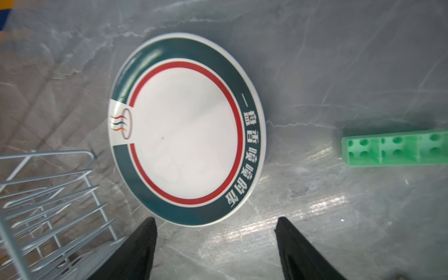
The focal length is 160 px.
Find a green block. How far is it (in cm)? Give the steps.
Position in the image: (397, 151)
Edges: (394, 133), (395, 165)
Span in the image = sqrt((395 - 394)^2 + (165 - 133)^2) = 32 px
Actual span ≈ 2.2 cm
Distance = focal length * actual span / span in the image = 160 * 2.2 / 32 = 11.0 cm
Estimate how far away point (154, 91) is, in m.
0.171
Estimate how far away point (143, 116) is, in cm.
18.1
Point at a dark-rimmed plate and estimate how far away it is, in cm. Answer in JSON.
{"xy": [187, 131], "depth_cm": 17.0}
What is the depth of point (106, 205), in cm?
24.9
